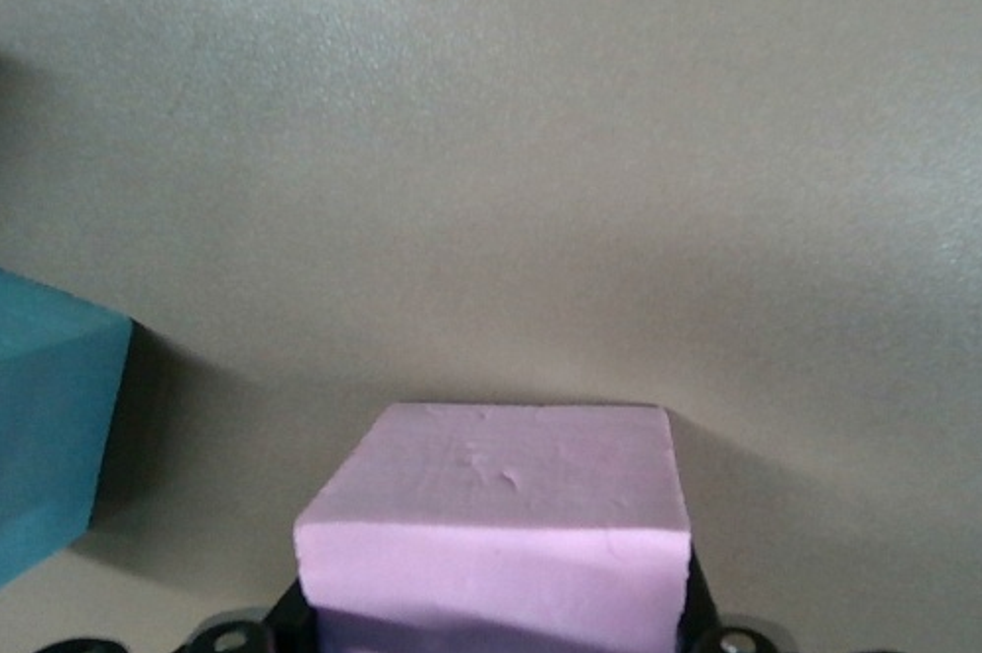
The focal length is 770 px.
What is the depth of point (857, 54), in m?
0.156
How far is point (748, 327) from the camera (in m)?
0.169
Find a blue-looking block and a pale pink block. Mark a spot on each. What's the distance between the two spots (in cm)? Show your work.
Blue-looking block: pixel (24, 360), depth ≈ 14.7 cm
Pale pink block: pixel (496, 551), depth ≈ 12.1 cm
Difference across the image ≈ 9.8 cm
Depth difference = 14.7 - 12.1 = 2.6 cm
Total distance = √(difference across the image² + depth difference²) = √(9.8² + 2.6²) = 10.1 cm
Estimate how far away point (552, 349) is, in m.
0.173
